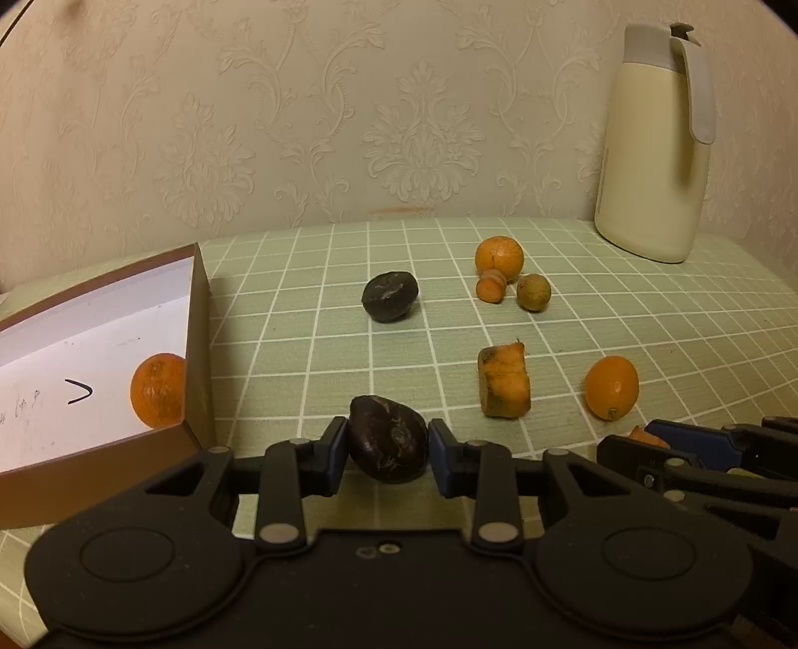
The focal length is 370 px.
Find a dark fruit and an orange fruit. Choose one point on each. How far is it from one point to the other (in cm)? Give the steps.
Dark fruit: pixel (389, 445), depth ≈ 13.2 cm
Orange fruit: pixel (611, 382), depth ≈ 16.1 cm
Difference across the image ≈ 11.2 cm
Depth difference = 16.1 - 13.2 = 2.9 cm
Straight-line distance = √(difference across the image² + depth difference²) = √(11.2² + 2.9²) = 11.6 cm
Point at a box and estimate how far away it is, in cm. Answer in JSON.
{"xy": [145, 316], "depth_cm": 26.9}
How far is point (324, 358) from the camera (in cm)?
22.2
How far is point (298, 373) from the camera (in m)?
0.213
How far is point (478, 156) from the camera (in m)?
0.388
